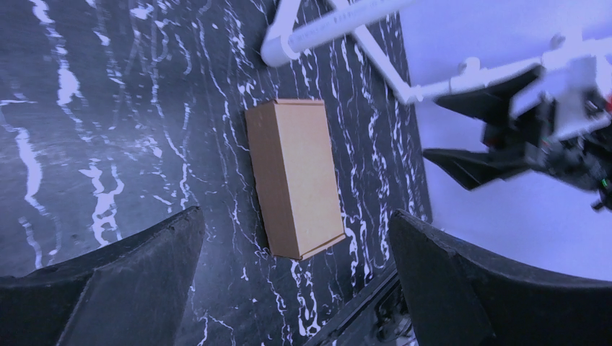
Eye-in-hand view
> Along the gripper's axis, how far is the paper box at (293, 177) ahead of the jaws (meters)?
about 0.141 m
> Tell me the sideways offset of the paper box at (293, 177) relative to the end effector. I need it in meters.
0.006 m left
